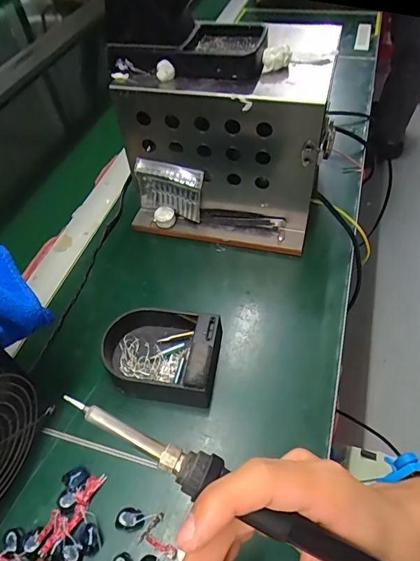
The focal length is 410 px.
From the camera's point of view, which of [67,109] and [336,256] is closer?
[336,256]

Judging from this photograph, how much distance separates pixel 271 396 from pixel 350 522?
0.537ft

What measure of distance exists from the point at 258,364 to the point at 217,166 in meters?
0.20

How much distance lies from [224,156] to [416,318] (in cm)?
168.9

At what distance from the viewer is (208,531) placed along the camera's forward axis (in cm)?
16.8

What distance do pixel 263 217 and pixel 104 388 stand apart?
9.64 inches

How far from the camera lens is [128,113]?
1.304 feet

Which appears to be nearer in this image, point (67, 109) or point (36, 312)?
point (36, 312)

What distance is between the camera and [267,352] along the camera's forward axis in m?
0.38

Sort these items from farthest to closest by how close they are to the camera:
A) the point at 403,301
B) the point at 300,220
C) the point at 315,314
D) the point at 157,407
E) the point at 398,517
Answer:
1. the point at 403,301
2. the point at 300,220
3. the point at 315,314
4. the point at 157,407
5. the point at 398,517

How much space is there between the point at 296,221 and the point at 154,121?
182mm

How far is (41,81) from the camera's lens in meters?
1.36

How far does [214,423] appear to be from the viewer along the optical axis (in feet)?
1.12

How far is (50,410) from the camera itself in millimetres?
351

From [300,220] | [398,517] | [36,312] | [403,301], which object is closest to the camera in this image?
[398,517]

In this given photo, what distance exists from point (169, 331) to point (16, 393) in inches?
5.57

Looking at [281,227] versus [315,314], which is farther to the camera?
[281,227]

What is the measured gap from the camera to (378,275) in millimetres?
1693

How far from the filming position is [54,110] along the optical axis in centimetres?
144.4

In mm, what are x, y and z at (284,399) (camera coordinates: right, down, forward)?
(64, 102, 352)

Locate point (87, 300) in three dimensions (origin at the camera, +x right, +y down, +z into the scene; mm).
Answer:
(-128, 21, 429)

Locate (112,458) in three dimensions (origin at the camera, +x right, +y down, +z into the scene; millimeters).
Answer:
(-78, 143, 330)

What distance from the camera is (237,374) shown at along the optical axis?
1.210 ft
